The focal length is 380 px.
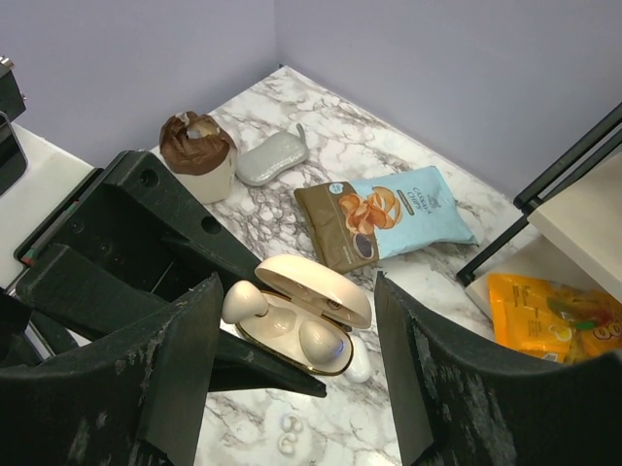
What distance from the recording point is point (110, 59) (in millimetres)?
647

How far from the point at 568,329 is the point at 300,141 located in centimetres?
55.6

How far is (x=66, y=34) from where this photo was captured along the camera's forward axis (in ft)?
1.891

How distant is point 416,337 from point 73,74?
73.1 centimetres

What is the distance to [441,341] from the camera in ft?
0.272

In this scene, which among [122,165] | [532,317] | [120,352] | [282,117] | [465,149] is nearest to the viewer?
[120,352]

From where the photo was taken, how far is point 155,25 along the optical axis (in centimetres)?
67.2

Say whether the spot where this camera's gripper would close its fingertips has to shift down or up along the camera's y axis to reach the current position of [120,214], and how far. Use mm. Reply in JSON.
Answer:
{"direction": "up", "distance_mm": 29}

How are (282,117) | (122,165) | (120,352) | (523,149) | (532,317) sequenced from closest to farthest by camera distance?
(120,352)
(122,165)
(532,317)
(523,149)
(282,117)

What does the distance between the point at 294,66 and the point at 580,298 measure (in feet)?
2.520

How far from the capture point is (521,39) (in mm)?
554

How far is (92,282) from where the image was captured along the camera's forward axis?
141 millimetres

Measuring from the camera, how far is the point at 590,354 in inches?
19.83

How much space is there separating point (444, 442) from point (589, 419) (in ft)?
0.131

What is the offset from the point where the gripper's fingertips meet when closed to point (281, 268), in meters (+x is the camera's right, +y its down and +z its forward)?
(-0.007, -0.006, 0.003)

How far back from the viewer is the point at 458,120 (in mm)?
715

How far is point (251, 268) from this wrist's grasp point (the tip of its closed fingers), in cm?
3.4

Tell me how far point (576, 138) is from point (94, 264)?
0.682 metres

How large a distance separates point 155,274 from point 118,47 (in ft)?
2.076

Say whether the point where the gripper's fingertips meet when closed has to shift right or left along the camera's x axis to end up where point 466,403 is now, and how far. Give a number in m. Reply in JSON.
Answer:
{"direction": "right", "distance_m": 0.030}

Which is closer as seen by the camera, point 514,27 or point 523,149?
point 514,27

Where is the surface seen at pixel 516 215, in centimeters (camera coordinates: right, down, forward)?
(38.2, -3.8, 71.4)

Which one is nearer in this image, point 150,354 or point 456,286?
point 150,354

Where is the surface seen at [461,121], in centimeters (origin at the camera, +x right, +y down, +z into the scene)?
(27.7, -21.3, 71.3)

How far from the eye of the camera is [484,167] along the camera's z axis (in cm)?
74.1

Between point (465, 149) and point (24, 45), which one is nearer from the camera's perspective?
point (24, 45)

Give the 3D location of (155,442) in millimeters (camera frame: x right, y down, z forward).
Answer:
(-36, 46, 85)
